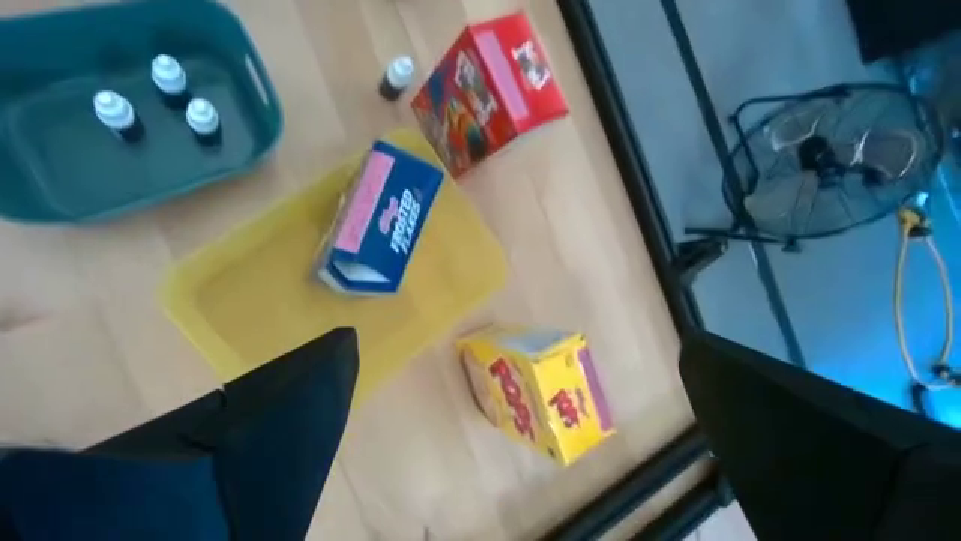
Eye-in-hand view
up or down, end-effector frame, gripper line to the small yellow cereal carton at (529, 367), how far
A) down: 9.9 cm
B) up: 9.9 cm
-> A
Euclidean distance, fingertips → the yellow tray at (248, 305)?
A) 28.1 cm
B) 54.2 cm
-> A
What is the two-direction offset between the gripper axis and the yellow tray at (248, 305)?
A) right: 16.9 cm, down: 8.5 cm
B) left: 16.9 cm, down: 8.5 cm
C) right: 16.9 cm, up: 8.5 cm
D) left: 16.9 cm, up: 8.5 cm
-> B
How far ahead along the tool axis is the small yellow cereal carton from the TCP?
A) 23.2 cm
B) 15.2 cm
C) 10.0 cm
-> B
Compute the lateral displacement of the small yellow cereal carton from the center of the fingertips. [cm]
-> right: 1.9 cm
